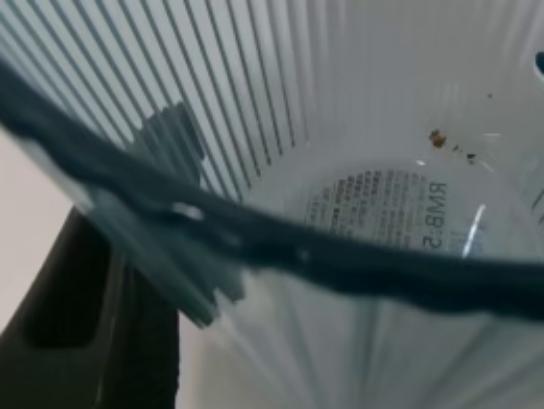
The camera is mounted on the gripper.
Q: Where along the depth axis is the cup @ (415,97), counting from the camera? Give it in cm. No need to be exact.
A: 15
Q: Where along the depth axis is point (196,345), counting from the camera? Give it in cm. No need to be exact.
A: 15
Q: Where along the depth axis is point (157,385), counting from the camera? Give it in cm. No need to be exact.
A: 9
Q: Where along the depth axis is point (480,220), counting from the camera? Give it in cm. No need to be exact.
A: 15
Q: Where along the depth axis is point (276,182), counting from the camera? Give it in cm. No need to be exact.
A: 15
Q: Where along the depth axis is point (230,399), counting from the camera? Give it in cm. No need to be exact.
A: 15
